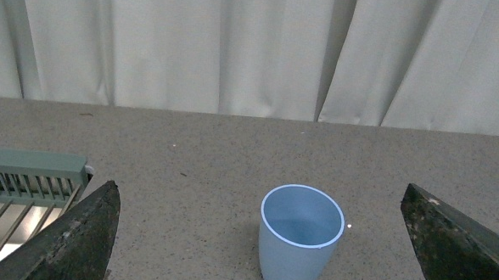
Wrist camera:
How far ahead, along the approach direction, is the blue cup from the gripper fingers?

About 19.6 centimeters

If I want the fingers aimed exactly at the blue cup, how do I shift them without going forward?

7.5 centimeters right, 21.3 centimeters down

